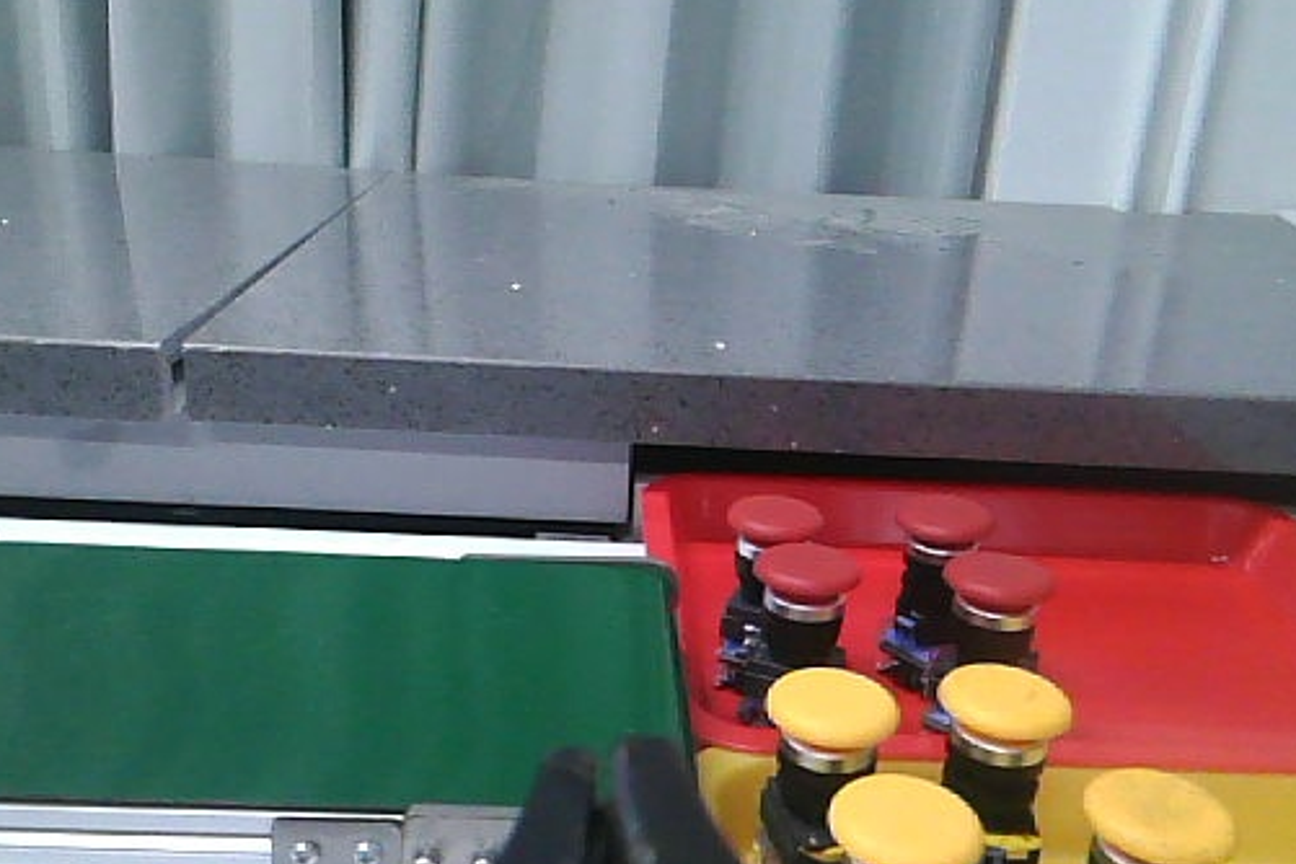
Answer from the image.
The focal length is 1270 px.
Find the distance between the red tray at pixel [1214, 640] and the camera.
57.7 cm

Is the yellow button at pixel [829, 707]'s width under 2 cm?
no

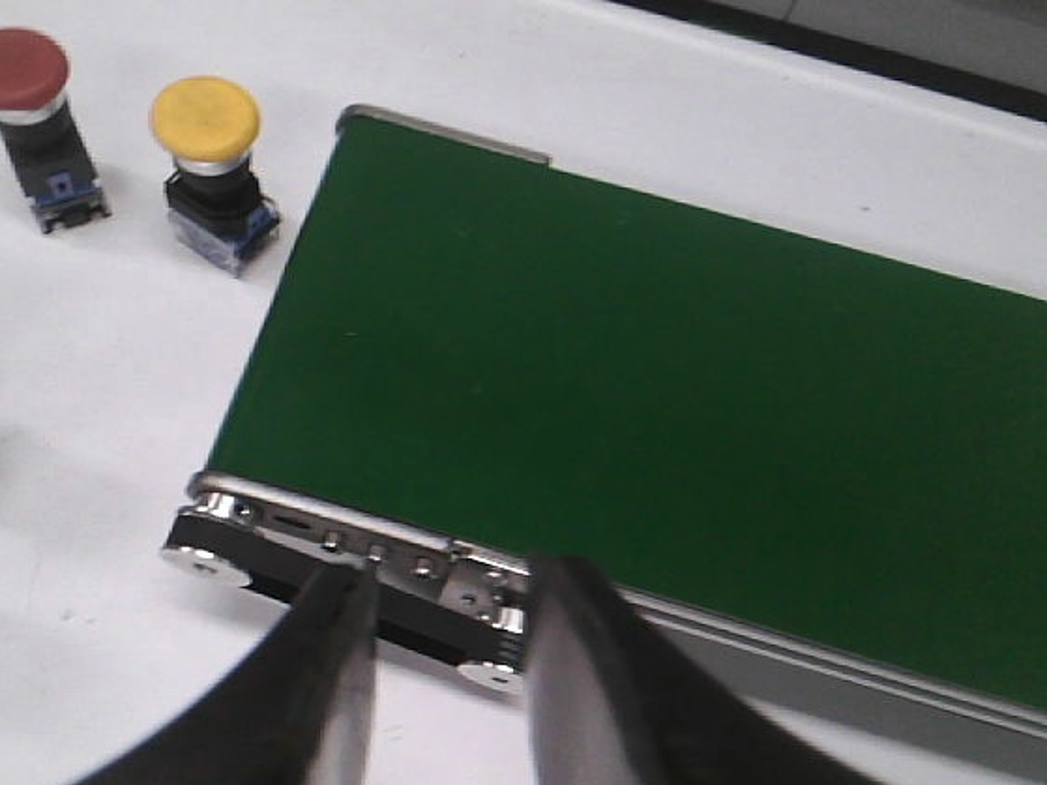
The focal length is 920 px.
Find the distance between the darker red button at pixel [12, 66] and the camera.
32.6 cm

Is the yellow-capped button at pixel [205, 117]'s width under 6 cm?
yes

